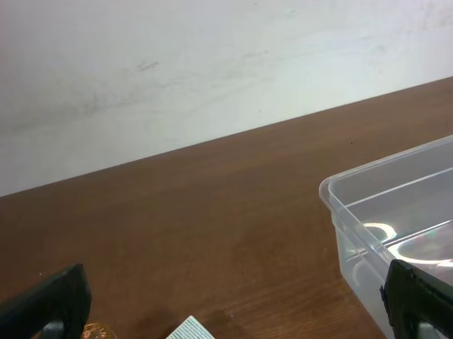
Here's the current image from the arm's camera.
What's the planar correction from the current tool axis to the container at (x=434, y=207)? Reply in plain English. The gripper should go 19.5 cm right and 9.5 cm down.
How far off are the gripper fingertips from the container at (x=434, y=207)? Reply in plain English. Approximately 28.6 cm.
